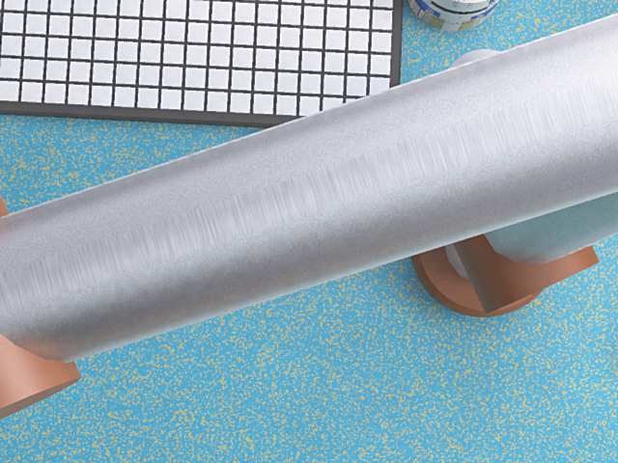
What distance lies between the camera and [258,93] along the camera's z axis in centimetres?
122.7

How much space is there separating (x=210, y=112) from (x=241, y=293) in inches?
24.40

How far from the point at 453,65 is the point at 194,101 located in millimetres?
234

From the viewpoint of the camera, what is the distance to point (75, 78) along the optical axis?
122.0 cm

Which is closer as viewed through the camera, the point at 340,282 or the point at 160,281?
the point at 160,281

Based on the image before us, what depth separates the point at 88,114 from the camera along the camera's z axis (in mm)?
1220

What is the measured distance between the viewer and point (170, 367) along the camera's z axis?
1216mm

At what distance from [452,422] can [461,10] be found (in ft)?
1.097

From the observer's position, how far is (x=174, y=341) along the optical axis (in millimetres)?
1218

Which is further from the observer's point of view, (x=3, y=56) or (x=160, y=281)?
(x=3, y=56)

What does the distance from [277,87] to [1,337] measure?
0.635 metres

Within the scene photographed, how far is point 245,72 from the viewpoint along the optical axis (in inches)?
48.24

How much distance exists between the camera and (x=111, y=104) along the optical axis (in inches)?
48.11

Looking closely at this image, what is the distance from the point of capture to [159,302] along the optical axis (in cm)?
61.7

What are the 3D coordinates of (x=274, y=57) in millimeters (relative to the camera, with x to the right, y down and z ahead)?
(-28, -144, 1227)

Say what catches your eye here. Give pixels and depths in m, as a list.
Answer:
- keyboard (195, 58): 1.225 m

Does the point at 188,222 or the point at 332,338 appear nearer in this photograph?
the point at 188,222

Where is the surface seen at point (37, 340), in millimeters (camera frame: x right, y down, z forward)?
(-114, 46, 625)
